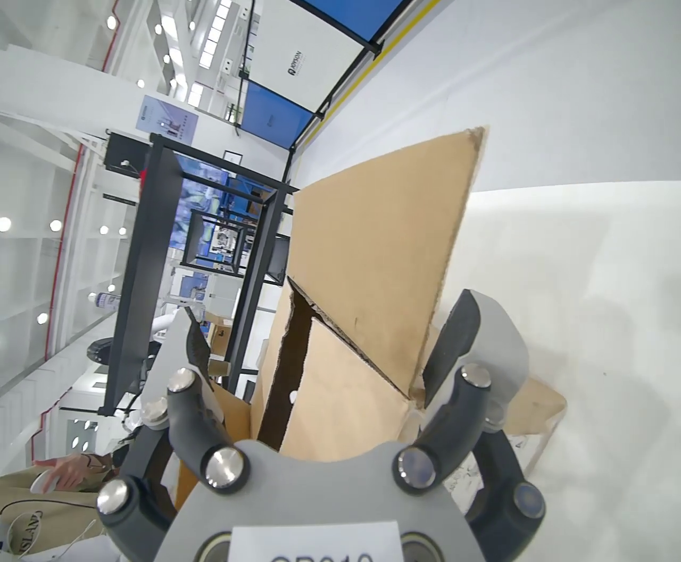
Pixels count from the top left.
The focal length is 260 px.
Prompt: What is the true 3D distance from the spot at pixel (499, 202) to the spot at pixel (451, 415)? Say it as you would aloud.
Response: twenty-nine centimetres

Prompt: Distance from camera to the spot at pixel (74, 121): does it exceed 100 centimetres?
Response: yes

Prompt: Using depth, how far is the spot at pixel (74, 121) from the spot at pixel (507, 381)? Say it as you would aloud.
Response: three hundred ninety-nine centimetres

